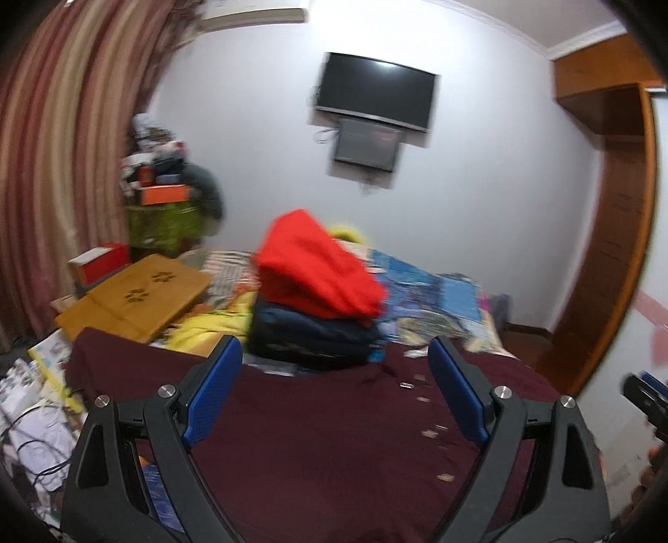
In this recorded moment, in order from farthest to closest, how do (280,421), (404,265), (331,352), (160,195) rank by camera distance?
1. (160,195)
2. (404,265)
3. (331,352)
4. (280,421)

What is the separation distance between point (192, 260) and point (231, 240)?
2.302ft

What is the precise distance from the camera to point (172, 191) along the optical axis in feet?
3.915

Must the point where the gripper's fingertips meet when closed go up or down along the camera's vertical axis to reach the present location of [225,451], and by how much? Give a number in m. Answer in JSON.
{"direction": "down", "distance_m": 0.187}

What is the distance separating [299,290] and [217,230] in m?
1.534

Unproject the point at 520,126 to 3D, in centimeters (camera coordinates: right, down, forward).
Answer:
(134.7, -103.3, 126.6)

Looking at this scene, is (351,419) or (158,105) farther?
(158,105)

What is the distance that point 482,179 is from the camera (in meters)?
1.447

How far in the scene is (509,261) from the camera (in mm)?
1626

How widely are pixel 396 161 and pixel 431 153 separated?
259 millimetres

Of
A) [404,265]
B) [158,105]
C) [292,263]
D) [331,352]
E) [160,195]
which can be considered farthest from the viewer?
[158,105]

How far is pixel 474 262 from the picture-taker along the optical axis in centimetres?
165.8

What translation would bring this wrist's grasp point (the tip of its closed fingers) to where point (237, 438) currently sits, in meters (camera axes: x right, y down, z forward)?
(-0.125, 0.184, 0.131)

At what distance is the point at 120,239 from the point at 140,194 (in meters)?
0.373

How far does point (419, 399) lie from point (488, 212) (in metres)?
1.599

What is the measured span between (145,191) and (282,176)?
0.864m

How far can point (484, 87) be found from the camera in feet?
3.956

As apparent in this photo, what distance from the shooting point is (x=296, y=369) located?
0.483 m

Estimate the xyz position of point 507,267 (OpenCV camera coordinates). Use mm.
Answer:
(1333, -14, 1643)

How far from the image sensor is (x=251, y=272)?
1.085 metres

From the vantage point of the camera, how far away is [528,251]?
1580mm

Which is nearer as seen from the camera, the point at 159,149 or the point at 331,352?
the point at 331,352

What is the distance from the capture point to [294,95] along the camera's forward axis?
135.2 cm

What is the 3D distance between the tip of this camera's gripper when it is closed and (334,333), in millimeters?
322

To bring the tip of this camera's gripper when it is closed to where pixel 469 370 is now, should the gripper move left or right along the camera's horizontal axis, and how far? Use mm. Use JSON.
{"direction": "right", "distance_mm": 52}

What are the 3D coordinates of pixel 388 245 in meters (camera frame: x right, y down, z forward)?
(0.362, -0.159, 1.667)

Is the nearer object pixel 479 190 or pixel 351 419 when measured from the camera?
pixel 351 419
